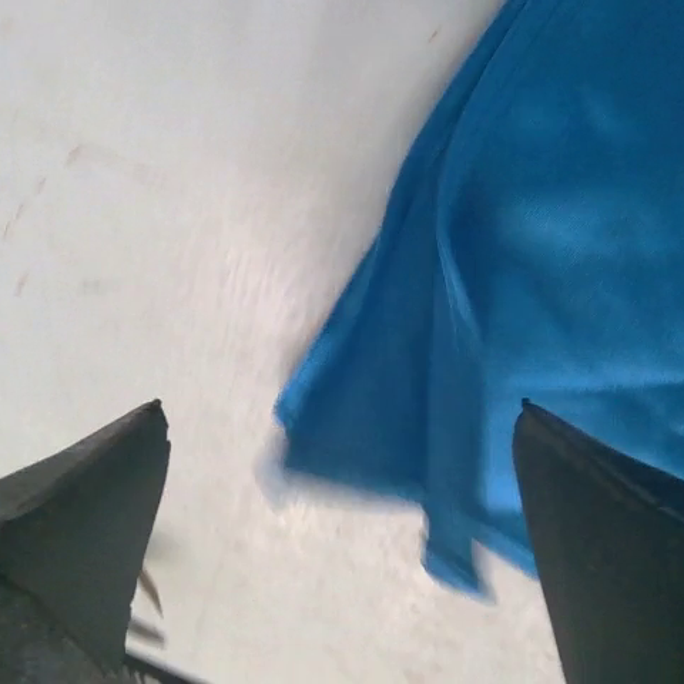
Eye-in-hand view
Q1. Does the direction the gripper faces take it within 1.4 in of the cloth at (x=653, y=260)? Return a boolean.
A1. false

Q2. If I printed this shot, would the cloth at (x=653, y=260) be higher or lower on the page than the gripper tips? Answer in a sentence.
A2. In the shot, the cloth at (x=653, y=260) appears higher than the gripper tips.

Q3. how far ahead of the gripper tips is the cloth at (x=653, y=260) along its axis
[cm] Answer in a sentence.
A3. The remaining forward travel before the fingers are even with the cloth at (x=653, y=260) is 3.6 cm.

